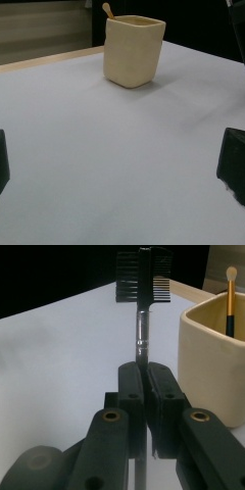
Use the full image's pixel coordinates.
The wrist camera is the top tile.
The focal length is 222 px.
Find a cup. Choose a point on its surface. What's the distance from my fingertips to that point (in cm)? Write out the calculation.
Where the fingertips would meet: pixel (110, 137), depth ≈ 11.4 cm
Cup: pixel (132, 49), depth ≈ 36.2 cm
Ahead = object depth - fingertip depth = 36.2 - 11.4 = 24.8 cm
Right of the fingertips ≈ 5.8 cm
Down from the fingertips ≈ -12.7 cm
Total distance = sqrt(ahead^2 + right^2 + down^2) = sqrt(24.8^2 + 5.8^2 + (-12.7)^2) = 28.5 cm
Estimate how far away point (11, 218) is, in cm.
18.9
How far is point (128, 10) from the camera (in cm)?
132.2
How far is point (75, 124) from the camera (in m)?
0.307
